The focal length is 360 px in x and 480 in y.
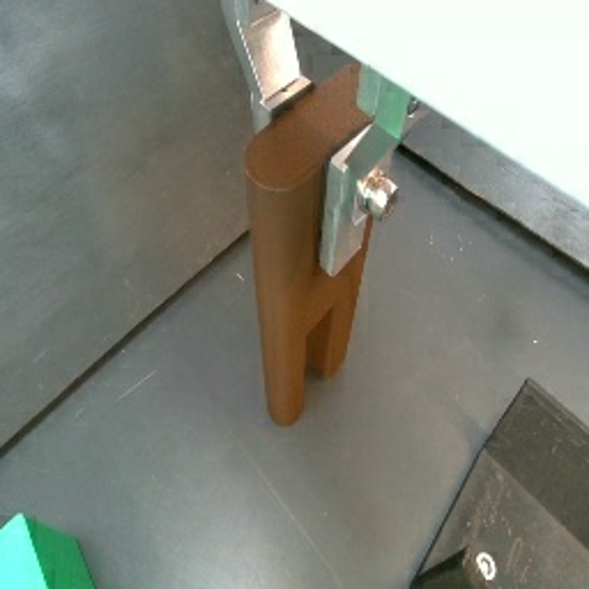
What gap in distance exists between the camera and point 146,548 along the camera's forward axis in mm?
201

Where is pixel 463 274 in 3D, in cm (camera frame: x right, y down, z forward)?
(13.9, -1.3, 28.3)

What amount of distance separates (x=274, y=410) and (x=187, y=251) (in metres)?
0.12

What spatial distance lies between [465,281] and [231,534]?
218mm

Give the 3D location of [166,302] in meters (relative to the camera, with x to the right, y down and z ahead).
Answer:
(-0.093, 0.003, 0.277)

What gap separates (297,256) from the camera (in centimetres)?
14.3

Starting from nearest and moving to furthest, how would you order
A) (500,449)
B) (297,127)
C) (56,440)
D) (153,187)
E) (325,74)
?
(297,127) < (500,449) < (56,440) < (153,187) < (325,74)

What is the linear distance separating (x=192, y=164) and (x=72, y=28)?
9.7 cm

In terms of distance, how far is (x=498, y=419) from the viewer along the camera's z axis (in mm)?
230

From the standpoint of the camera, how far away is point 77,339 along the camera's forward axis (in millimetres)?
240

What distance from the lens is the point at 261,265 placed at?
0.15m

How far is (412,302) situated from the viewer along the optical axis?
273mm

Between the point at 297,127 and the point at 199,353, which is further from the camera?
the point at 199,353

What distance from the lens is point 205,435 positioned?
230 millimetres

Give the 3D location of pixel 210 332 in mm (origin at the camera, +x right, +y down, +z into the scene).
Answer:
(-57, 20, 265)

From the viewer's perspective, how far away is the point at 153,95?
0.846 ft

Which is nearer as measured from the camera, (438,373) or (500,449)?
(500,449)

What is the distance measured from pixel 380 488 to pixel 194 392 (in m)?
0.13

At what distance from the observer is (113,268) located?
0.818ft

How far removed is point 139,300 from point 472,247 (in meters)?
0.26

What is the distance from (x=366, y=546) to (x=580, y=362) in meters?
0.18

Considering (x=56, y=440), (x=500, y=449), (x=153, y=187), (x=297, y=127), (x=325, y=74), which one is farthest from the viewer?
(x=325, y=74)

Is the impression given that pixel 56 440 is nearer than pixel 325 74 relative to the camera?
Yes
